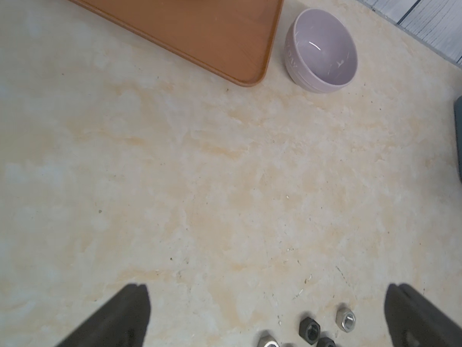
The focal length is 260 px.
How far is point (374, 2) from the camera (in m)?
0.548
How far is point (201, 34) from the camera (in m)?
0.343
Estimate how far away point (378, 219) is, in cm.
42.2
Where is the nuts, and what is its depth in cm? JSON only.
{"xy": [309, 327], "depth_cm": 32.5}
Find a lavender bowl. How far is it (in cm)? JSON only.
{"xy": [322, 54], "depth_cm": 40.3}
